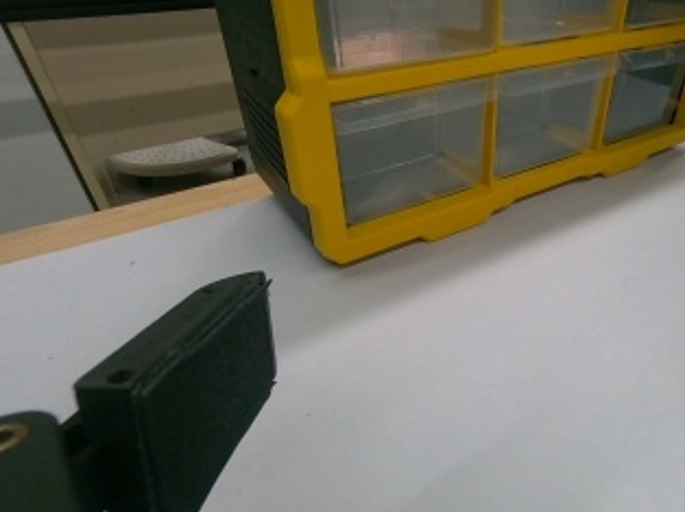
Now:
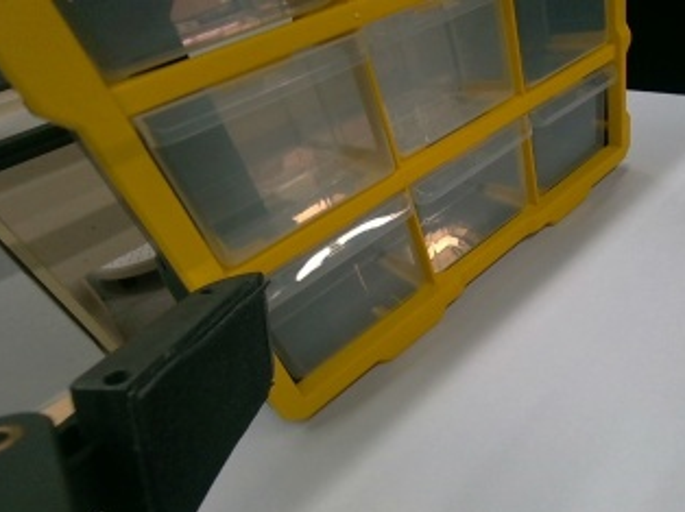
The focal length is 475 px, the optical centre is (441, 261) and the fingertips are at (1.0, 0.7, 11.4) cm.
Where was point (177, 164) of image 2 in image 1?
out of view
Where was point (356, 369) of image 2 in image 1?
[399, 236]
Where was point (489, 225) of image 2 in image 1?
[550, 155]
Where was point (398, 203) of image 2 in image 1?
[485, 83]
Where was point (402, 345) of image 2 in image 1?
[445, 231]
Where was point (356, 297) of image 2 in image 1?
[411, 181]
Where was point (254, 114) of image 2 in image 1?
out of view
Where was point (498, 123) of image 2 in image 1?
[592, 49]
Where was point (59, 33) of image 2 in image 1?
out of view
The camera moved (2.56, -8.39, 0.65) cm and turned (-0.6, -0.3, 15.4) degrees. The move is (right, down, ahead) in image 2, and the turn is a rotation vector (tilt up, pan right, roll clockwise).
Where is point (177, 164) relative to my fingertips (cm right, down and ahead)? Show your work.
Match in image 1: out of view, so can't triangulate
Depth by eye: about 20.8 cm
Right of the camera = (x - centre x) * depth / focal length = (177 - 441) * 20.8 / 475 = -11.6 cm
Down from the camera = (y - centre y) * depth / focal length = (164 - 261) * 20.8 / 475 = -4.2 cm
Offset = (right, down, depth) - fingertips = (-11.6, -4.2, 20.8) - (1.0, 0.7, 11.4) = (-12.6, -4.9, 9.4) cm
Between the fingers? no
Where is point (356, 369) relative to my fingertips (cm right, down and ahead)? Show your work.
Match in image 1: (399, 236)
Lens distortion: small
Without the rotation = (399, 236) rotated by (0.6, 0.3, -15.4) degrees = (396, 243)
Disparity in y = 243 - 369 = -126 px
Pixels from centre = 243 - 261 = -18 px
Depth = (focal length * move down - pixels from centre * move ahead) / disparity = (475 * (-8.39) - (-18) * 0.65) / (-126) = (-3985.25 - (-11.7)) / (-126) = -3973.55 / (-126) = 31.5 cm
Right of the camera = (x - centre x) * depth / focal length = (356 - 441) * 31.5 / 475 = -5.6 cm
Down from the camera = (y - centre y) * depth / focal length = (369 - 261) * 31.5 / 475 = 7.2 cm
Offset = (right, down, depth) - fingertips = (-5.6, 7.2, 31.5) - (1.0, 0.7, 11.4) = (-6.6, 6.5, 20.1) cm
Between the fingers? no
